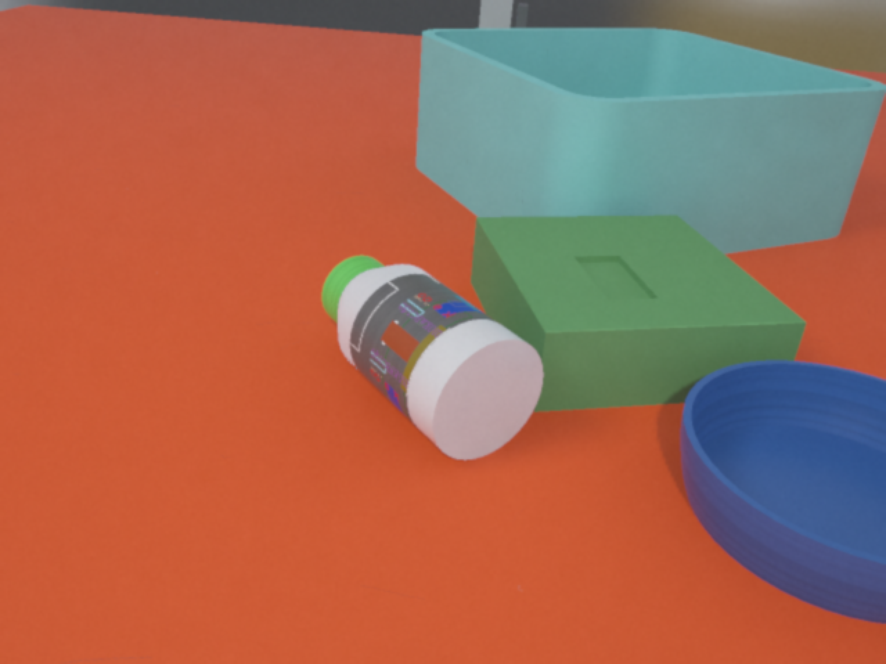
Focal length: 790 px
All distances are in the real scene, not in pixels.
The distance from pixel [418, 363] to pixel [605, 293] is 10 centimetres.
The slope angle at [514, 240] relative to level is 0°.
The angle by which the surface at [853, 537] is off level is 0°.
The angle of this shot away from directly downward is 61°.
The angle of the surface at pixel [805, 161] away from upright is 0°.
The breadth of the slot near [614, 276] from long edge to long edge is 2 centimetres.
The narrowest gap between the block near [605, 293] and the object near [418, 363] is 1 centimetre.
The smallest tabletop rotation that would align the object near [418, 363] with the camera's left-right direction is 56°.
